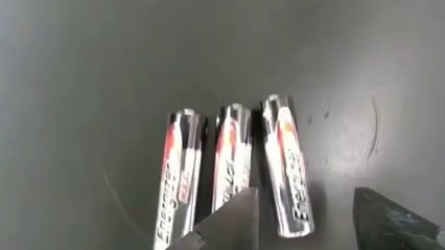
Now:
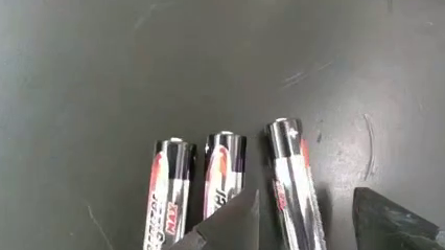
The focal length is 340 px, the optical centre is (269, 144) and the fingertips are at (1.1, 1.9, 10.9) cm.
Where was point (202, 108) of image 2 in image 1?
[215, 77]
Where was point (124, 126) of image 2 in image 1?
[140, 93]
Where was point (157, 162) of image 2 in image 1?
[170, 132]
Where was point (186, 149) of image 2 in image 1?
[199, 121]
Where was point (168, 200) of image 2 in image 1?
[181, 169]
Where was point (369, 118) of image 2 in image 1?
[375, 96]
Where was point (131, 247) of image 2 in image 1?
[146, 213]
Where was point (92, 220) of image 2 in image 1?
[108, 188]
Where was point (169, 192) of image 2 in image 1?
[182, 162]
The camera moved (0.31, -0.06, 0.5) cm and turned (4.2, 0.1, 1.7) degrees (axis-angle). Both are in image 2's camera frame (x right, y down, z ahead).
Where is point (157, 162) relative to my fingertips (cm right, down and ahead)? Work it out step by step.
In image 1: (170, 132)
Lens distortion: small, but there's too little parallax to triangulate reliably
Depth by eye ≈ 11.8 cm
Right of the camera = (x - centre x) · depth / focal length = (157 - 269) · 11.8 / 340 = -3.9 cm
Down from the camera = (y - centre y) · depth / focal length = (162 - 144) · 11.8 / 340 = 0.6 cm
From the fingertips = (right, down, depth) - fingertips = (-3.9, 0.6, 11.8) - (1.1, 1.9, 10.9) = (-5.0, -1.3, 0.9) cm
Is that point where the fingertips would close? maybe
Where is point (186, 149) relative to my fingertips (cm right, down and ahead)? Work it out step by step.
In image 1: (199, 121)
Lens distortion: small
Corrected for the turn = (199, 121) rotated by (-4.2, -0.1, -1.7) degrees = (198, 148)
Disparity in x = 198 - 186 = 12 px
Pixels from centre = 198 - 269 = -71 px
Depth = (focal length · move right - pixels from centre · move ahead) / disparity = (340 · 0.31 - (-71) · 0.5) / 12 = (105.4 - (-35.5)) / 12 = 140.9 / 12 = 11.7 cm
Right of the camera = (x - centre x) · depth / focal length = (186 - 269) · 11.7 / 340 = -2.9 cm
Down from the camera = (y - centre y) · depth / focal length = (149 - 144) · 11.7 / 340 = 0.2 cm
From the fingertips = (right, down, depth) - fingertips = (-2.9, 0.2, 11.7) - (1.1, 1.9, 10.9) = (-4.0, -1.7, 0.8) cm
Is that point where the fingertips would close? maybe
